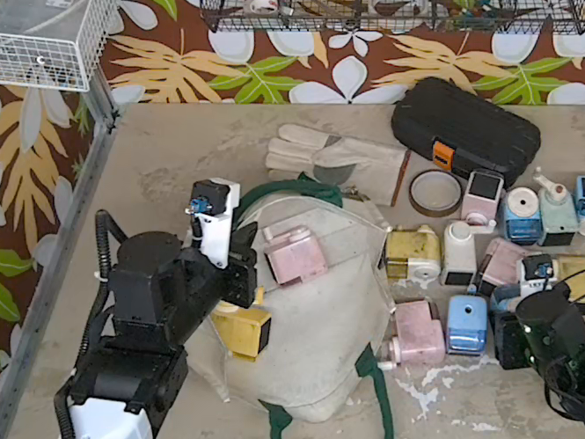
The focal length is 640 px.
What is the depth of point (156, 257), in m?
0.587
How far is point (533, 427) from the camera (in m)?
0.868
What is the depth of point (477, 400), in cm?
89.2
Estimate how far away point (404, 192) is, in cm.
111.0
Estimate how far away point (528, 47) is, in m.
1.164
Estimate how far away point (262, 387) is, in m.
0.876
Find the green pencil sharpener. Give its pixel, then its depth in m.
(559, 229), 0.997 m
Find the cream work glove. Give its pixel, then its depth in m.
(296, 146), 1.169 m
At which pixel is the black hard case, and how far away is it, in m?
(461, 129), 1.129 m
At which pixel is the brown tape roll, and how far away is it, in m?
(434, 193), 1.111 m
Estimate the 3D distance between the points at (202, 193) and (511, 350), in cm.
43.7
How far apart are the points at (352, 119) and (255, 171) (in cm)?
21.2
